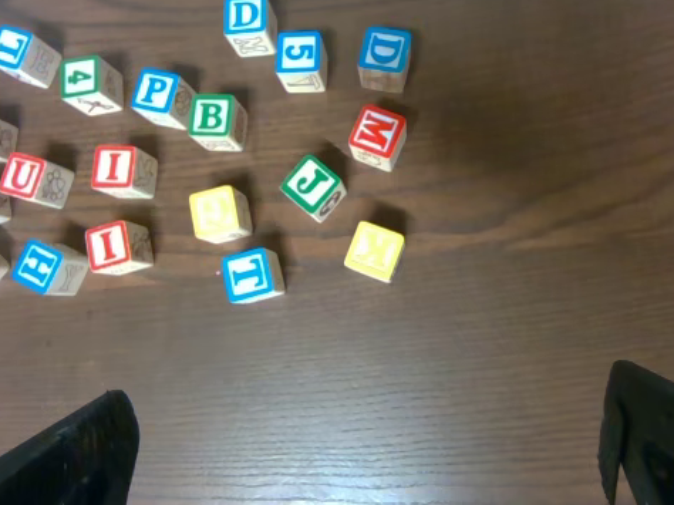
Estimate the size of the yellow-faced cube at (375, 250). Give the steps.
Physical span ≈ 3.2 cm
Edge pixels: (366, 275), (384, 227)
Span in pixels = √((384 − 366)² + (275 − 227)²) = 51 px
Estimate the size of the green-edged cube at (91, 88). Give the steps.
Physical span ≈ 4.1 cm
Edge pixels: (89, 55), (94, 113)
Span in pixels = √((94 − 89)² + (113 − 55)²) = 58 px
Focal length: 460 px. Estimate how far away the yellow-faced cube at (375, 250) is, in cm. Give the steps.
Distance = focal length × physical span / span in pixels = 460 × 3.2 / 51 = 28.9 cm
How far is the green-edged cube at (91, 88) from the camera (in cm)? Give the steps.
Distance = focal length × physical span / span in pixels = 460 × 4.1 / 58 = 32.5 cm
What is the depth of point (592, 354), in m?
0.29
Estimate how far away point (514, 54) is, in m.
0.33
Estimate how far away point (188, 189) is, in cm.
34.0
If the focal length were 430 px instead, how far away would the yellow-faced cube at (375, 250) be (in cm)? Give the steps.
Distance = focal length × physical span / span in pixels = 430 × 3.2 / 51 = 27.0 cm
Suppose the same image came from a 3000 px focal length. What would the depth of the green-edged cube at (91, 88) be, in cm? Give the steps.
Distance = focal length × physical span / span in pixels = 3000 × 4.1 / 58 = 212.1 cm
